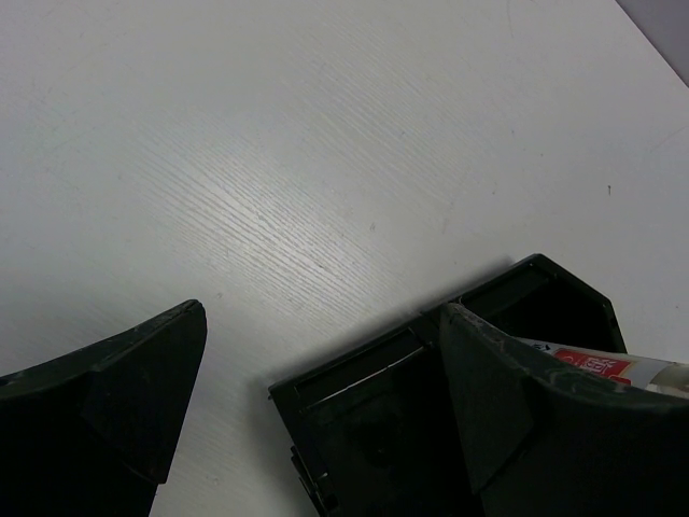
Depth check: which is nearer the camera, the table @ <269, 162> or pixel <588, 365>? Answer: pixel <588, 365>
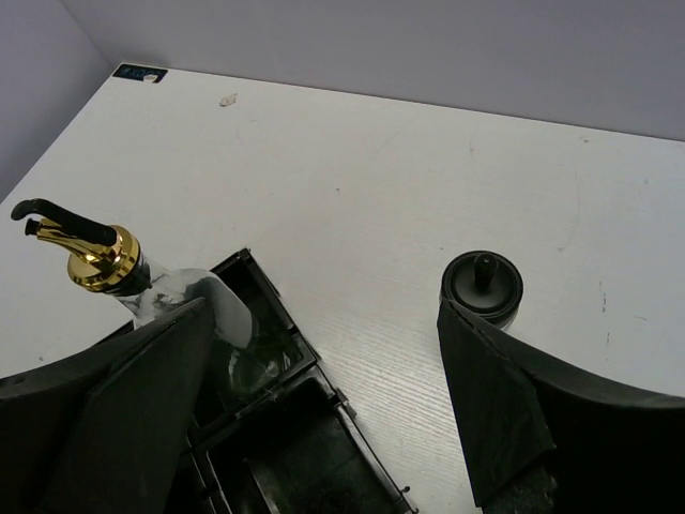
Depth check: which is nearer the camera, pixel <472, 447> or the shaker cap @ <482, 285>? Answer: pixel <472, 447>
